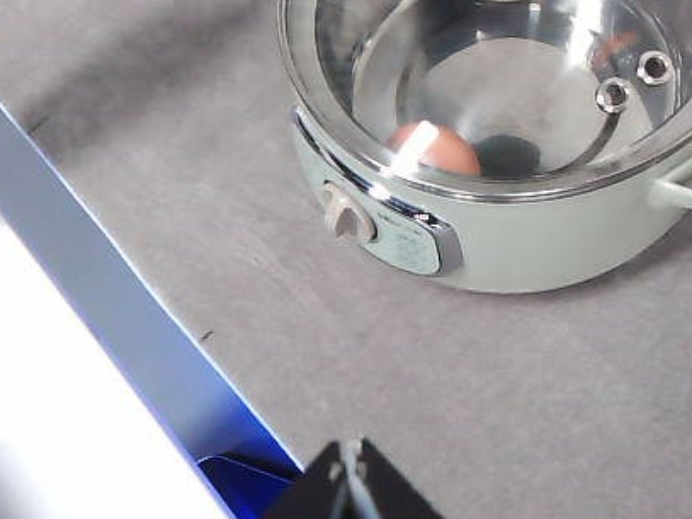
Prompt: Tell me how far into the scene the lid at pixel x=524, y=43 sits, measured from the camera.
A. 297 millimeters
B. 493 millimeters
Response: B

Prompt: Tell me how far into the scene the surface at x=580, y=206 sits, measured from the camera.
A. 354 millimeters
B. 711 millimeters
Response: A

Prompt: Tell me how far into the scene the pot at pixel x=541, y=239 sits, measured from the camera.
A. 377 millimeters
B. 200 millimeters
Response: A

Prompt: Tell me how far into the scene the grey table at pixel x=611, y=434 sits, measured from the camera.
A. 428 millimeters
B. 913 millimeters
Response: A

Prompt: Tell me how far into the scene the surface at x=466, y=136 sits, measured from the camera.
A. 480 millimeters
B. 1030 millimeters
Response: A

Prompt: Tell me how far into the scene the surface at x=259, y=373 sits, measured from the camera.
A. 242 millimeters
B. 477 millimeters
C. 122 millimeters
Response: B

